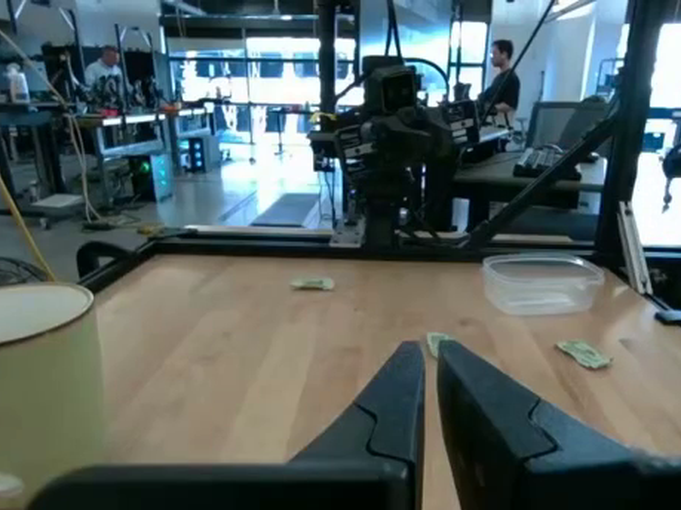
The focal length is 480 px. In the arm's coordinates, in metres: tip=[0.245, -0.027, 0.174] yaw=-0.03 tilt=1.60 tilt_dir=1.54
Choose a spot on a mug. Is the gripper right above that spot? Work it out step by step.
Mug: at (3, 417)
Going straight down, the gripper lands: below the picture
Offset right in the picture ≈ -0.227 m
Offset up in the picture ≈ 0.136 m
Picture right, in the arm's axes = (cos(yaw), sin(yaw)) = (cos(-0.03), sin(-0.03)) = (1.000, -0.030)
Picture up, in the arm's axes = (-sin(yaw), cos(yaw)) = (0.030, 1.000)
Move = offset right * picture right + offset up * picture up = -0.227 * (1.000, -0.030) + 0.136 * (0.030, 1.000) = (-0.223, 0.143) m
Target = tip + move = (0.245, -0.027) + (-0.223, 0.143) = (0.022, 0.116) m
Distance to move = sqrt((-0.223)^2 + 0.143^2) = 0.265 m
Lined up (within 0.02 m)? 0.265 >= 0.02, so no
